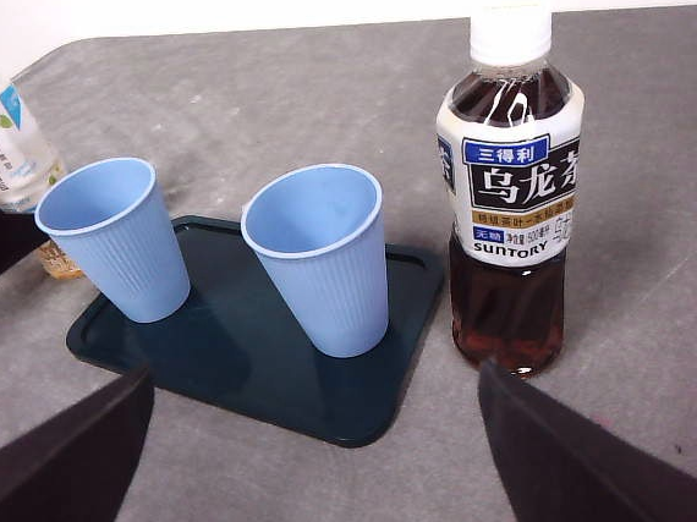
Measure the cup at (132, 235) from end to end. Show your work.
Real size ≈ 12.2 cm
Opposite edges: (72, 172), (187, 292)
Size in pixels = √((187 − 72)² + (292 − 172)²) = 166 px
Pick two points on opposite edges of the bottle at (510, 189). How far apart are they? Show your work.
Real size ≈ 5.4 cm
Opposite edges: (447, 183), (573, 195)
Size in pixels = √((573 − 447)² + (195 − 183)²) = 127 px
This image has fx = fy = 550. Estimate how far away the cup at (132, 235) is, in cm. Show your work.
Depth = focal length × real size ÷ size in pixels = 550 × 12.2 ÷ 166 = 40.4 cm
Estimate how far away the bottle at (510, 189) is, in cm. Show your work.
Depth = focal length × real size ÷ size in pixels = 550 × 5.4 ÷ 127 = 23.4 cm
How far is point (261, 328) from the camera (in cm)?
39.9
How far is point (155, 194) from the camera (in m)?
0.38
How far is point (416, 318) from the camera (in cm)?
37.1
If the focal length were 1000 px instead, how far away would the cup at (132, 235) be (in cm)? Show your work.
Depth = focal length × real size ÷ size in pixels = 1000 × 12.2 ÷ 166 = 73.5 cm
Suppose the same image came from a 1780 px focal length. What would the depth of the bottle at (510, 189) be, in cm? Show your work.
Depth = focal length × real size ÷ size in pixels = 1780 × 5.4 ÷ 127 = 75.7 cm
